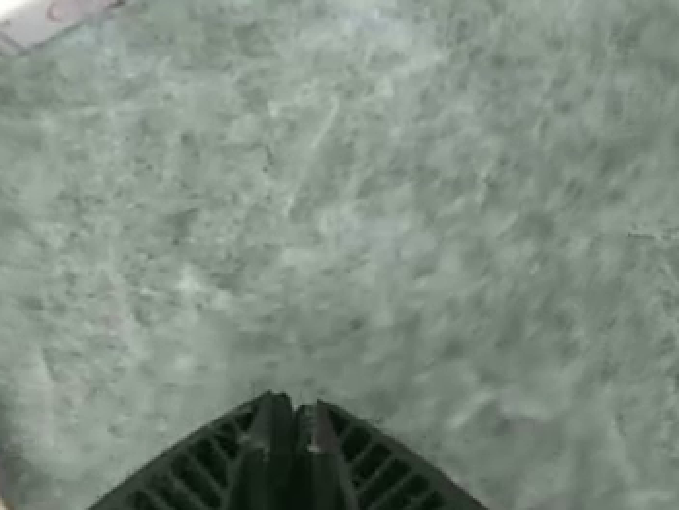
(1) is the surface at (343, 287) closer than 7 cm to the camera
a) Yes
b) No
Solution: b)
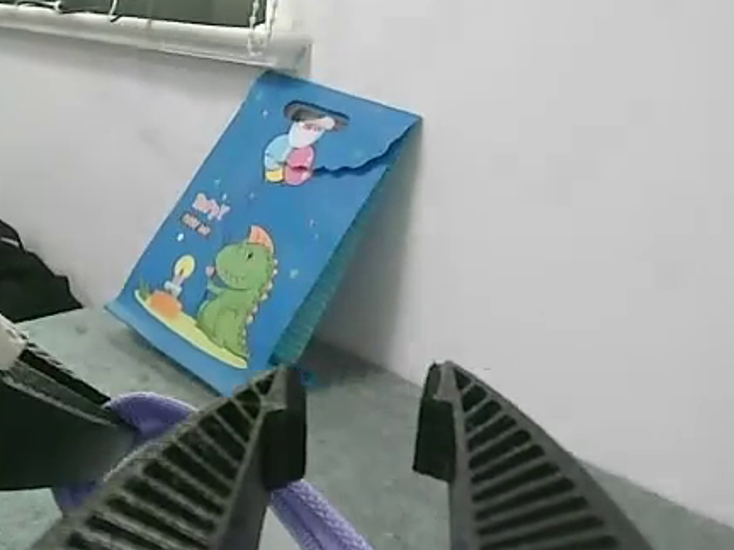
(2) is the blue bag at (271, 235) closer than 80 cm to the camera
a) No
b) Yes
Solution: b)
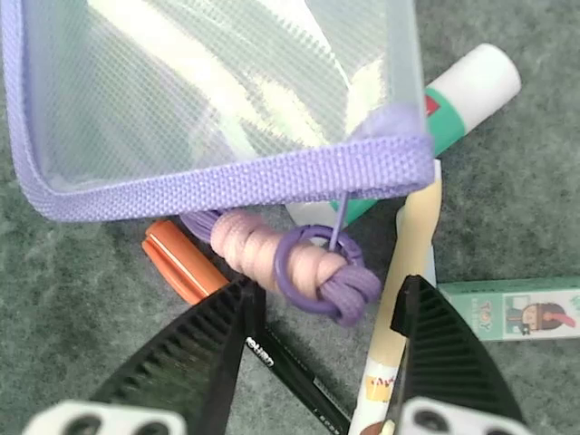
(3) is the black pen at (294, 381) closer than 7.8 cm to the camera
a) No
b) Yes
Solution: a)
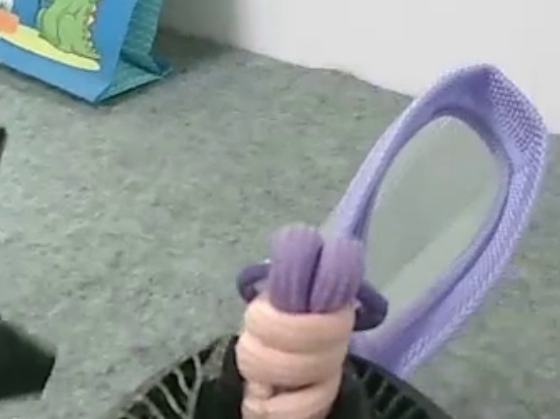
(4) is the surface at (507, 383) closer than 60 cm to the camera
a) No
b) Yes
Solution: b)
